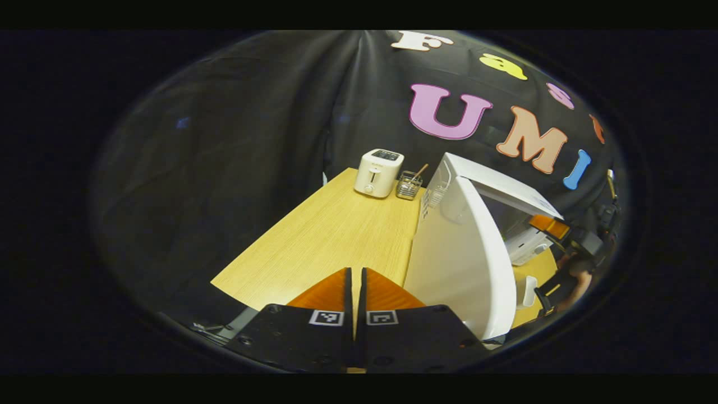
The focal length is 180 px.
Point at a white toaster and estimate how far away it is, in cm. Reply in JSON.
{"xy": [380, 164], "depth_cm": 52.7}
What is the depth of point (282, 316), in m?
0.062
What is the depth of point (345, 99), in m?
0.603
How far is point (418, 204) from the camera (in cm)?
63.8
